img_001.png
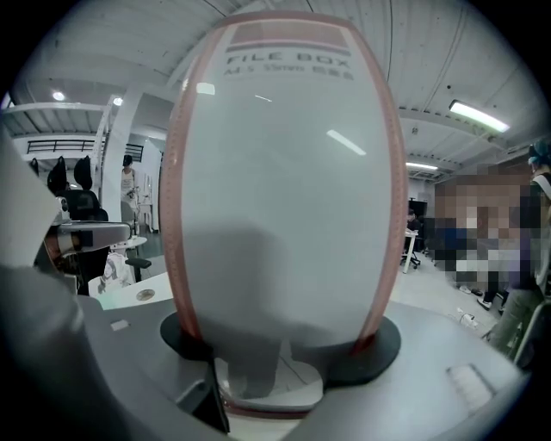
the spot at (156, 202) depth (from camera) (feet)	9
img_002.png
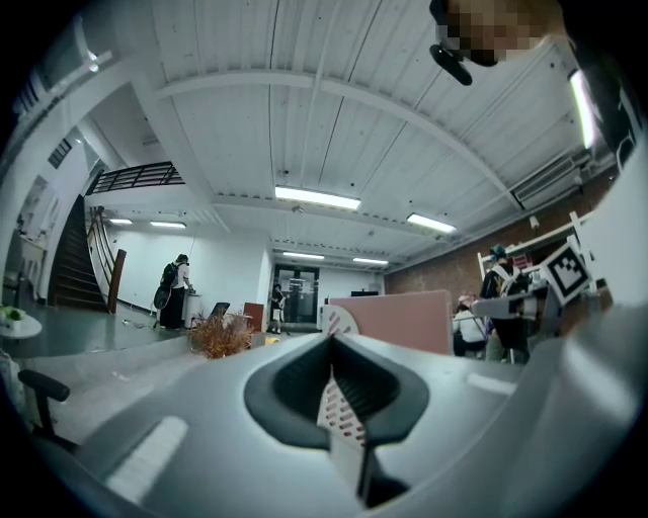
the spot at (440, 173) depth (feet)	6
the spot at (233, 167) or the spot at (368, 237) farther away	spot at (368, 237)
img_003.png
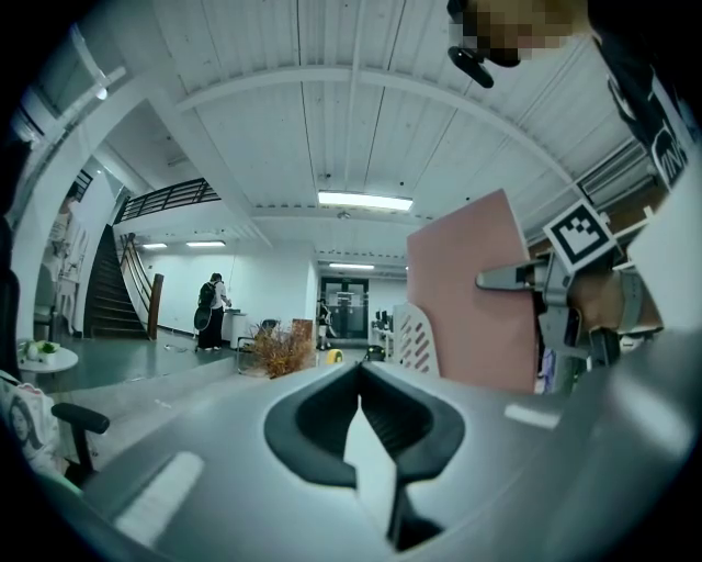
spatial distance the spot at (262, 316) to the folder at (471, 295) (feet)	13
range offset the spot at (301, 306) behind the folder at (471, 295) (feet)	11
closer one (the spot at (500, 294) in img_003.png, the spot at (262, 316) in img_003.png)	spot at (500, 294) in img_003.png
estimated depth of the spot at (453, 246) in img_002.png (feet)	12
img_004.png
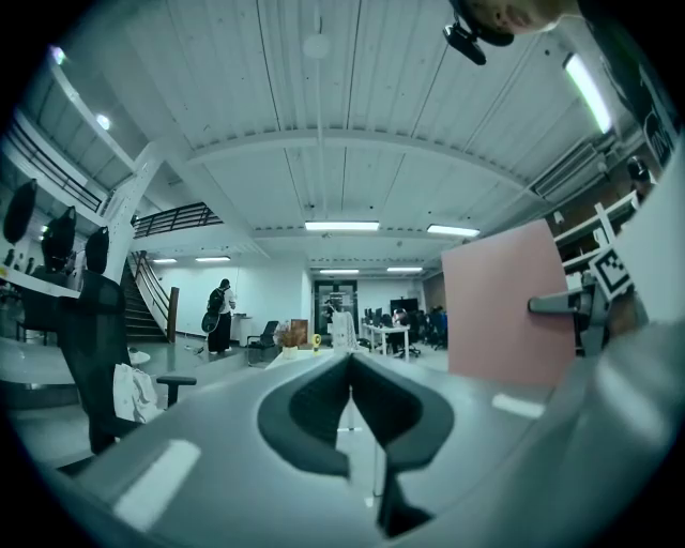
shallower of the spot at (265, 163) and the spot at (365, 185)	spot at (265, 163)
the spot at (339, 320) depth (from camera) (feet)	3
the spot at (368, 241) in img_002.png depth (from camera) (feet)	14
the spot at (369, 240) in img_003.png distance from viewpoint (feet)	13
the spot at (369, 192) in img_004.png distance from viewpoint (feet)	8
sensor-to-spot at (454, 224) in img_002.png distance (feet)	10
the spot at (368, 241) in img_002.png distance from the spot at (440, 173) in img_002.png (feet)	9
